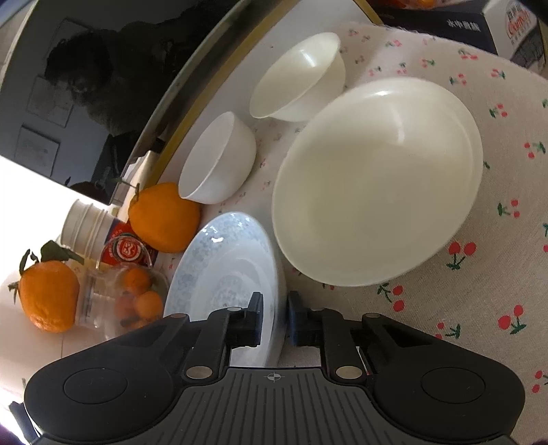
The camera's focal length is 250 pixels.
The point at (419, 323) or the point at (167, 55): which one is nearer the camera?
the point at (419, 323)

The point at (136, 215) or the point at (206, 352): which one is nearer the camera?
the point at (206, 352)

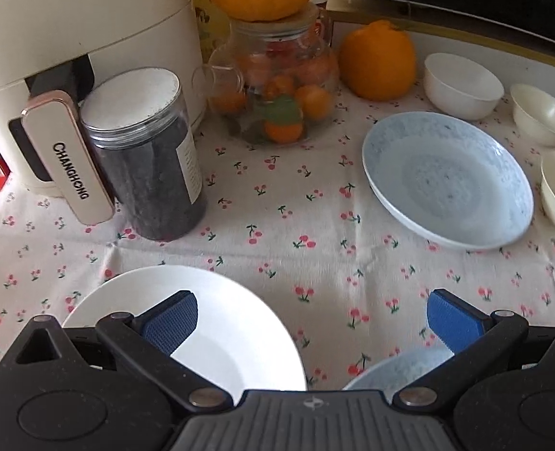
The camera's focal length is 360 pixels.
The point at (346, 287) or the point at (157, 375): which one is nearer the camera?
the point at (157, 375)

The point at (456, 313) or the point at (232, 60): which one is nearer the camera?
the point at (456, 313)

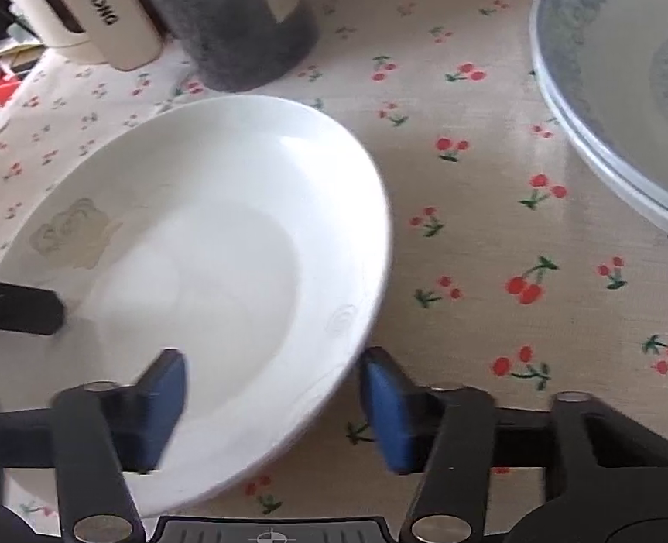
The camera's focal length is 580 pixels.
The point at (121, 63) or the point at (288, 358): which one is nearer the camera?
the point at (288, 358)

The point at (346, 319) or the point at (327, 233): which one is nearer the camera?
the point at (346, 319)

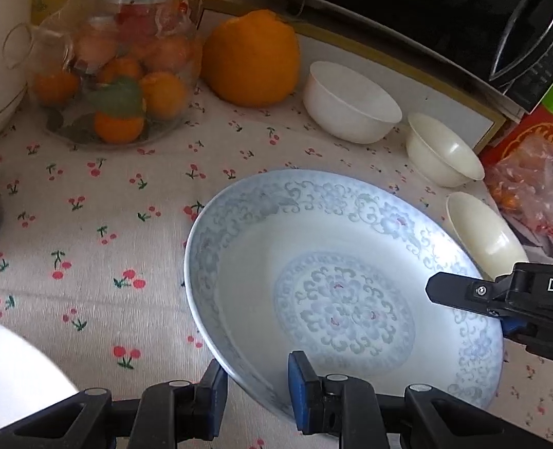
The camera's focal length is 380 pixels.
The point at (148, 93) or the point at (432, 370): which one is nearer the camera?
the point at (432, 370)

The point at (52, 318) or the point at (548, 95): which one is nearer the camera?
the point at (52, 318)

